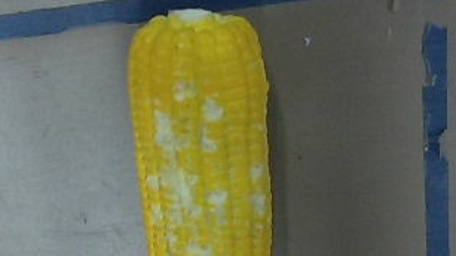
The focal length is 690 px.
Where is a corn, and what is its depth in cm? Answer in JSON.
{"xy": [198, 85], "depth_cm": 22.8}
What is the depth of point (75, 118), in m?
0.28
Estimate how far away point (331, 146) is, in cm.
28.7
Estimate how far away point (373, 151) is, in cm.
28.8
